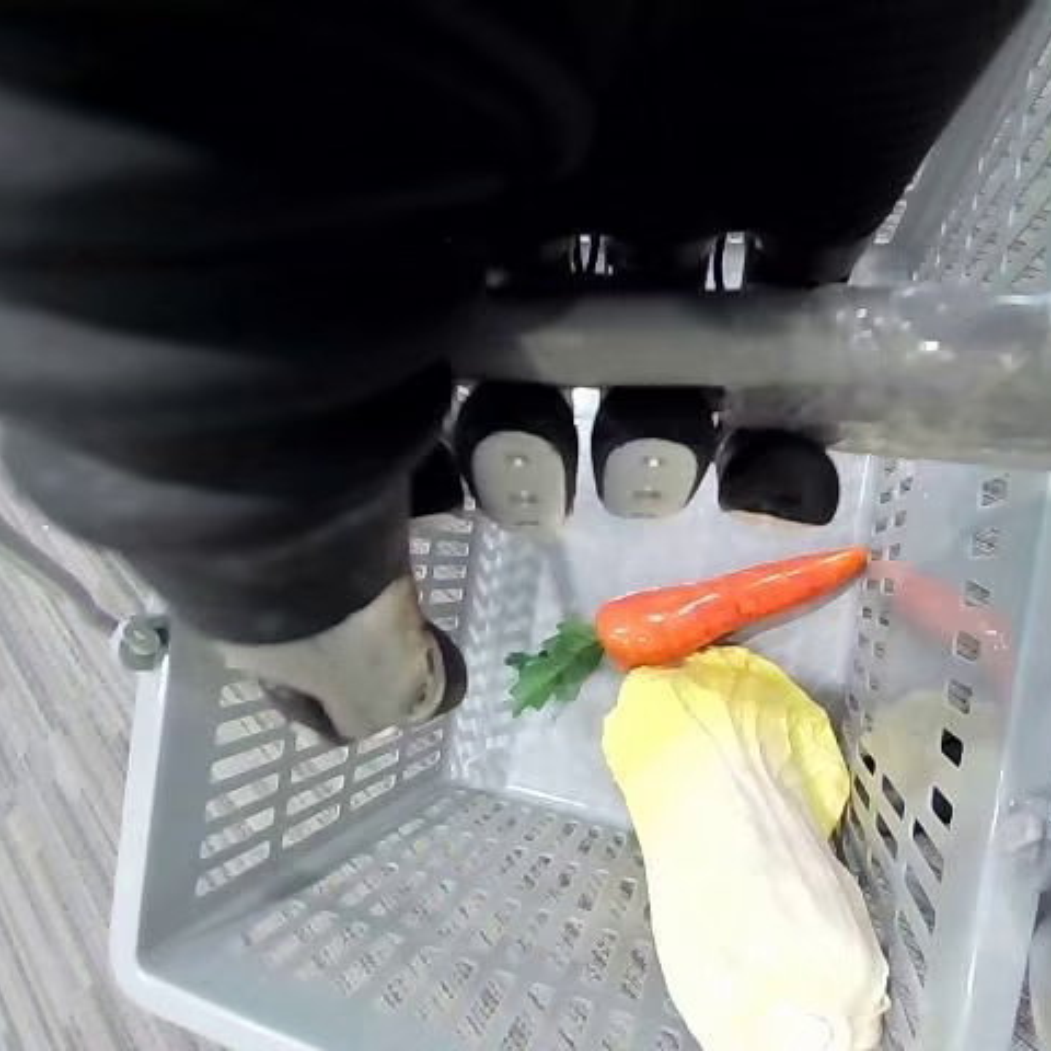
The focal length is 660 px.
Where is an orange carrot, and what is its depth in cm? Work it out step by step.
Pixel: (660, 625)
Edges: (600, 640), (843, 583)
Size in the image = √((843 − 600)² + (640 − 583)²) = 250 px
Physical size ≈ 12.5 cm
Depth = focal length × physical size / size in the image = 660 × 12.5 / 250 = 33.0 cm
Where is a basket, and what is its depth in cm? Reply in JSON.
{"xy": [428, 887], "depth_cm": 30.0}
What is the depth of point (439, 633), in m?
0.103
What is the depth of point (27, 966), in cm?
76.3
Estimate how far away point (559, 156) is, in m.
0.057
